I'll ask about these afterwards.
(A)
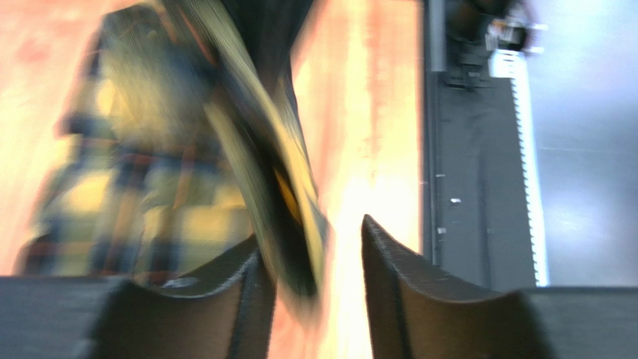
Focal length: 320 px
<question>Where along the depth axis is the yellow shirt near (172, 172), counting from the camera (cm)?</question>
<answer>37.8 cm</answer>
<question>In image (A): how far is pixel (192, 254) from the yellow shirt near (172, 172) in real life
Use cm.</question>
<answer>9.9 cm</answer>
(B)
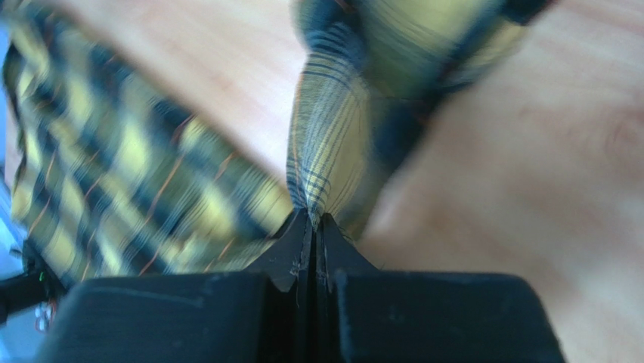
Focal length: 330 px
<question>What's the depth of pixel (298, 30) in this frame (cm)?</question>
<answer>22.9 cm</answer>
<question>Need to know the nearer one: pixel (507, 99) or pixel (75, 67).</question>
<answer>pixel (507, 99)</answer>
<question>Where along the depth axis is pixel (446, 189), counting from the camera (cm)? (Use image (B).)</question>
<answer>19.9 cm</answer>
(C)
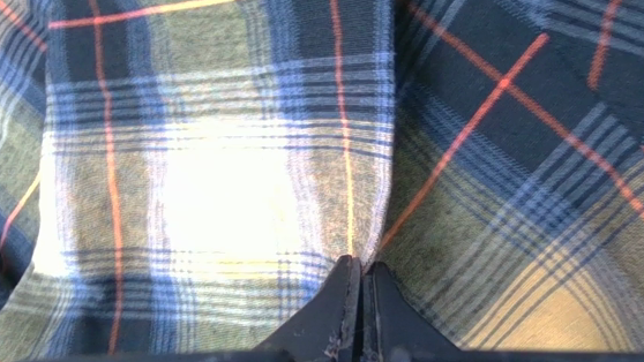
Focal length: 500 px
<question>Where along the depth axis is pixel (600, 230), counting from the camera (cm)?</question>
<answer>12.7 cm</answer>
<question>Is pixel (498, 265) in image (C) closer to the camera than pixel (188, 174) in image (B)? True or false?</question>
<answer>true</answer>
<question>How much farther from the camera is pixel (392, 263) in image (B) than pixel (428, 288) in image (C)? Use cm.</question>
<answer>8.0 cm</answer>
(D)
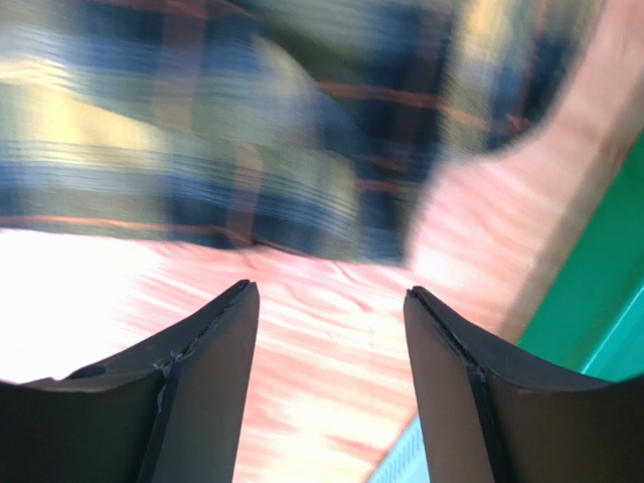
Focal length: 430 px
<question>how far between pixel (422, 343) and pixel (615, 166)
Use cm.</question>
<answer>18.6 cm</answer>
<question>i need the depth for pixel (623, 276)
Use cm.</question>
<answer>20.2 cm</answer>
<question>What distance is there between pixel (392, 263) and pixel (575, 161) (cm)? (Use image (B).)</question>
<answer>12.0 cm</answer>
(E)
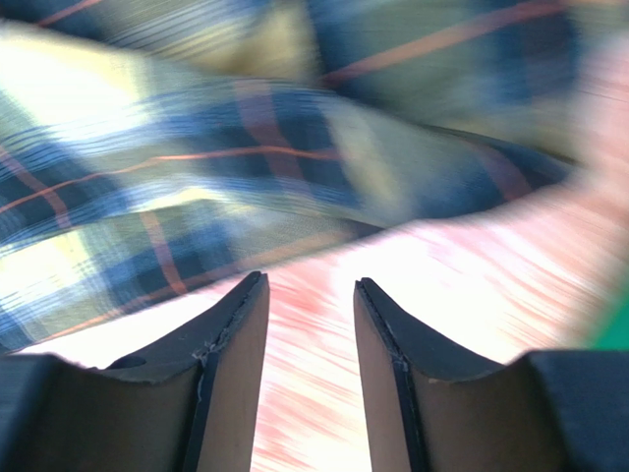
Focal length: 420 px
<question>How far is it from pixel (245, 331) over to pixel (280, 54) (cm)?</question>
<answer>14.5 cm</answer>
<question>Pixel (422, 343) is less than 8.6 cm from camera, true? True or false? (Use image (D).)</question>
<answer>false</answer>
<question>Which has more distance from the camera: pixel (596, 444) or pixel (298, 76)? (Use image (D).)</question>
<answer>pixel (298, 76)</answer>
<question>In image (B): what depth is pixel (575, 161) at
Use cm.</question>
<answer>16.4 cm</answer>
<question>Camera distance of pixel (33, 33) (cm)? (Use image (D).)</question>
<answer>17.4 cm</answer>
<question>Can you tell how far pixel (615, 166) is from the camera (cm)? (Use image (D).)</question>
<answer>22.9 cm</answer>
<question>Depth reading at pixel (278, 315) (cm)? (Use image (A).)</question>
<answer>36.8 cm</answer>
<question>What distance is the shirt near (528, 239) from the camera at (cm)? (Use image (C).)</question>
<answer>13.4 cm</answer>
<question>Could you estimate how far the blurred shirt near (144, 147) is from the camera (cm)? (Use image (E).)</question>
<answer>19.7 cm</answer>
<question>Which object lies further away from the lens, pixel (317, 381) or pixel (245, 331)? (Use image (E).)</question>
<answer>pixel (317, 381)</answer>
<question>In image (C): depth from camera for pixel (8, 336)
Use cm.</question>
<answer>19.9 cm</answer>
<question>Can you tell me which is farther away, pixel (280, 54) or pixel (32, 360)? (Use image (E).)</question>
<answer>pixel (280, 54)</answer>
